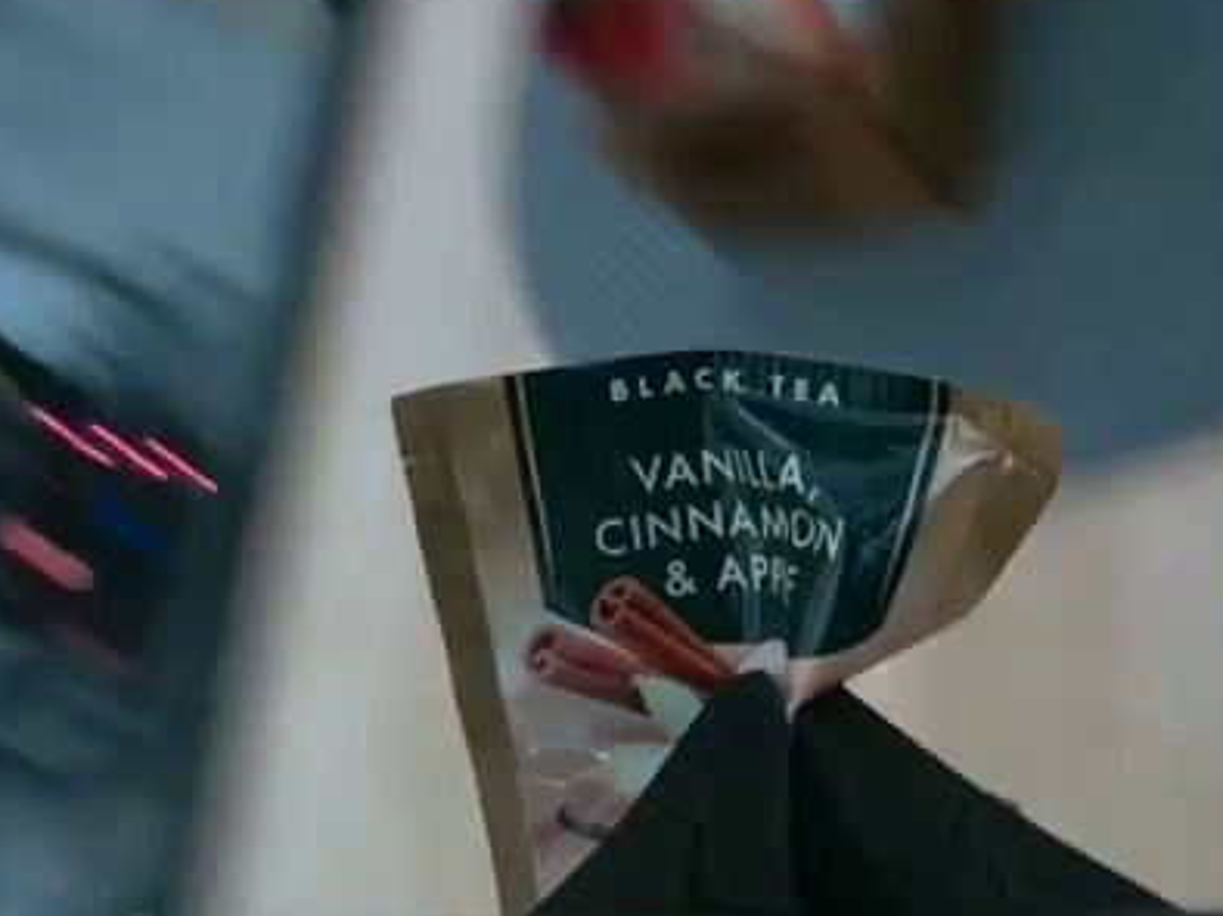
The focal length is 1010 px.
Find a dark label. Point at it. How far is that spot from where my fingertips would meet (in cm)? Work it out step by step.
Where the fingertips would meet: at (765, 698), depth: about 11.0 cm
Dark label: at (721, 467), depth: about 10.2 cm
Forward = object depth - fingertip depth = 10.2 - 11.0 = -0.8 cm
Right of the fingertips: about -0.5 cm
Down from the fingertips: about -2.5 cm
Straight-line distance = sqrt(forward^2 + right^2 + down^2) = sqrt((-0.8)^2 + (-0.5)^2 + (-2.5)^2) = 2.7 cm
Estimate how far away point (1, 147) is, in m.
2.487
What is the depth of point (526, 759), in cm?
11.1
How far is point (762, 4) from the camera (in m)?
0.207
